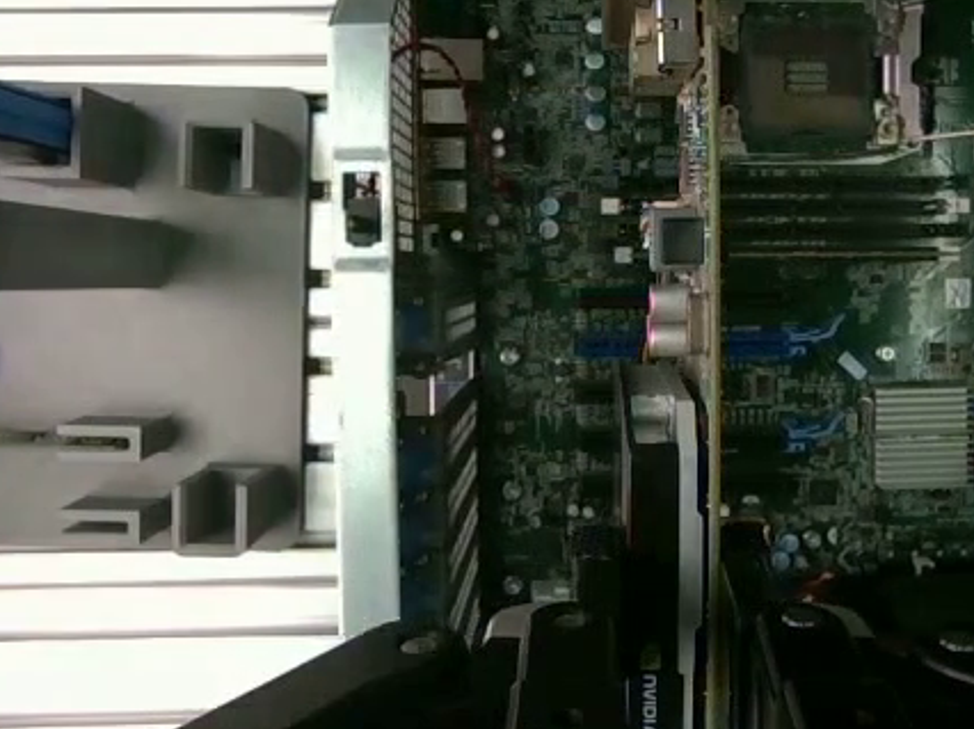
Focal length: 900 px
(1) Tapping the motherboard @ x=922, y=389 on its right edge sends it which way, toward the centre or away from the centre of the image?
Solution: toward the centre
(2) Should someone behind the camera, looking the same way, grab the motherboard @ x=922, y=389 with their right or left hand if they want to reach across their body?
Solution: left
